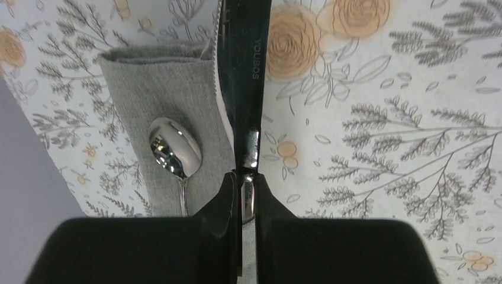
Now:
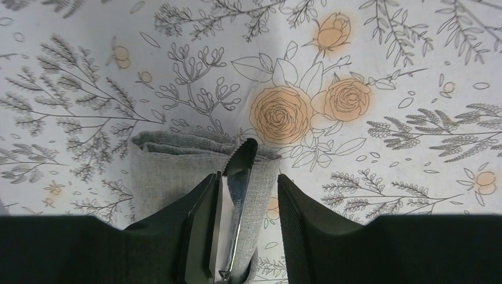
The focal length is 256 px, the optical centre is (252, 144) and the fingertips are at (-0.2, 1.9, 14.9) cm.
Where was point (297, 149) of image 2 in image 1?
[308, 82]
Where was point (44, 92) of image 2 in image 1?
[67, 55]
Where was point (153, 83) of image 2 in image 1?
[153, 28]
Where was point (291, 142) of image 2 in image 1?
[300, 73]
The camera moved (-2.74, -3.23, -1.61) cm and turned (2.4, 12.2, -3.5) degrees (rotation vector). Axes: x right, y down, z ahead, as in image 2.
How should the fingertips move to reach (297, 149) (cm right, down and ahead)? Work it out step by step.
Same point in image 1: (308, 82)
Lens distortion: small
With the camera's turn undone = (308, 82) rotated by (-2.4, -12.2, 3.5) degrees = (256, 96)
Parallax in y = 96 - 149 = -53 px
Pixels from centre = 96 - 144 = -48 px
Depth = (focal length * move down - pixels from centre * move ahead) / parallax = (256 * (-3.23) - (-48) * (-1.61)) / (-53) = (-826.88 - 77.28) / (-53) = -904.16 / (-53) = 17.1 cm
Right of the camera = (x - centre x) * depth / focal length = (297 - 252) * 17.1 / 256 = 3.0 cm
Down from the camera = (y - centre y) * depth / focal length = (149 - 144) * 17.1 / 256 = 0.3 cm
From the fingertips = (right, down, depth) - fingertips = (3.0, 0.3, 17.1) - (-0.2, 1.9, 14.9) = (3.2, -1.6, 2.2) cm
Between the fingers? no
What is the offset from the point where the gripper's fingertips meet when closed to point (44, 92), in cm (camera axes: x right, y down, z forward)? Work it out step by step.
Same point in image 1: (67, 55)
Lens distortion: small
With the camera's turn undone = (67, 55) rotated by (-2.4, -12.2, 3.5) degrees = (-21, 35)
Parallax in x = -21 - 44 = -65 px
Pixels from centre = -21 - 252 = -273 px
Depth = (focal length * move right - pixels from centre * move ahead) / parallax = (256 * (-2.74) - (-273) * (-1.61)) / (-65) = (-701.44 - 439.53) / (-65) = -1140.97 / (-65) = 17.6 cm
Right of the camera ~ -14.5 cm
Down from the camera ~ -3.7 cm
From the fingertips = (right, down, depth) - fingertips = (-14.5, -3.7, 17.6) - (-0.2, 1.9, 14.9) = (-14.3, -5.6, 2.7) cm
Between the fingers? no
